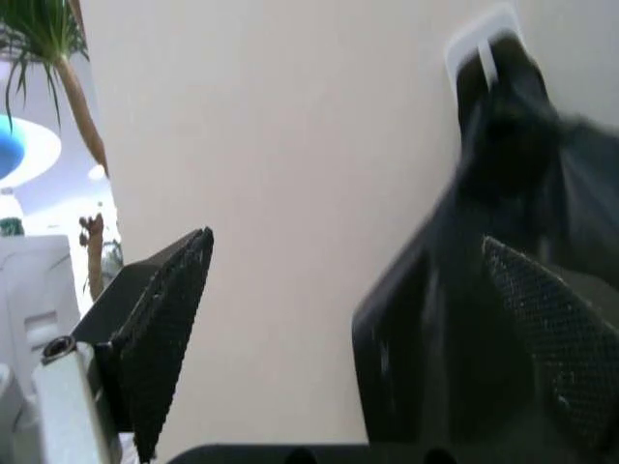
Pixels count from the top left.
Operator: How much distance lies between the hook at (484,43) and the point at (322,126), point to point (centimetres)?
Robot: It comes to 14.3 cm.
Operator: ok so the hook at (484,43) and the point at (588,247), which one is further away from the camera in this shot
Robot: The hook at (484,43) is deeper.
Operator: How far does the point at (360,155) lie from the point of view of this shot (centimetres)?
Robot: The depth is 28.4 cm.
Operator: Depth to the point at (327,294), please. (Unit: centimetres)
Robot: Depth: 31.0 cm.
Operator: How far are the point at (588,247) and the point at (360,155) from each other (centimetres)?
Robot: About 16.8 cm, straight-line.
